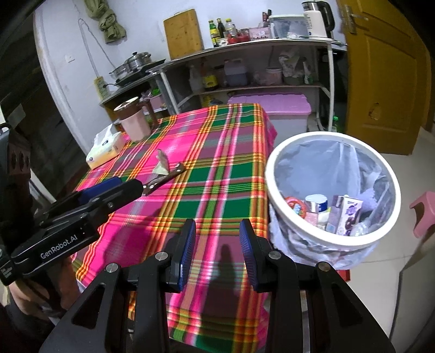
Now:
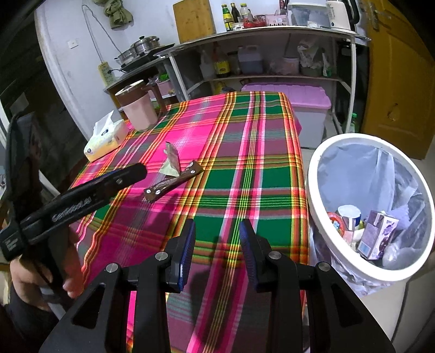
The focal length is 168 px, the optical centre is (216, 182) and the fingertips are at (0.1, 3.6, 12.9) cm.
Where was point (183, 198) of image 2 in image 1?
[171, 190]
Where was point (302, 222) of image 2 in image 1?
[259, 200]
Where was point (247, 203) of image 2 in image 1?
[218, 190]
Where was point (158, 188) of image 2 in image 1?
[151, 183]
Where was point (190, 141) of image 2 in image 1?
[177, 148]
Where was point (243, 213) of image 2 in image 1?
[215, 197]
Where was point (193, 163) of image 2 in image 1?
[179, 165]
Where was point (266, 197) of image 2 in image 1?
[232, 184]
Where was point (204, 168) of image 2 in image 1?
[187, 167]
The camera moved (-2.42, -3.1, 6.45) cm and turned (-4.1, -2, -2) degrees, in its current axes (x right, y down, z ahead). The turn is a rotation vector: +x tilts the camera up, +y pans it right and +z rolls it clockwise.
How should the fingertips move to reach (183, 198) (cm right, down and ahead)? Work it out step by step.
In image 1: (171, 190)
Lens distortion: small
With the camera's turn undone = (171, 190) rotated by (4.1, 2, 2) degrees = (177, 176)
Shift in y = 176 − 198 = -22 px
Pixels from centre = 176 − 182 = -6 px
Depth = (focal length × move down − pixels from centre × move ahead) / shift = (168 × (-3.1) − (-6) × 6.45) / (-22) = (-520.8 − (-38.7)) / (-22) = -482.1 / (-22) = 21.9 cm
Right of the camera = (x − centre x) × depth / focal length = (183 − 216) × 21.9 / 168 = -4.3 cm
Down from the camera = (y − centre y) × depth / focal length = (198 − 182) × 21.9 / 168 = 2.1 cm
From the fingertips = (right, down, depth) − fingertips = (-4.3, 2.1, 21.9) − (0.1, 3.6, 12.9) = (-4.4, -1.5, 9.0) cm
Between the fingers? no
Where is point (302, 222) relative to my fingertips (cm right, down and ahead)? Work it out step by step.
In image 1: (259, 200)
Lens distortion: too large to triangulate
Depth ≈ 15.7 cm
Right of the camera ≈ 9.1 cm
Down from the camera ≈ 4.2 cm
From the fingertips = (right, down, depth) − fingertips = (9.1, 4.2, 15.7) − (0.1, 3.6, 12.9) = (9.0, 0.6, 2.8) cm
Between the fingers? no
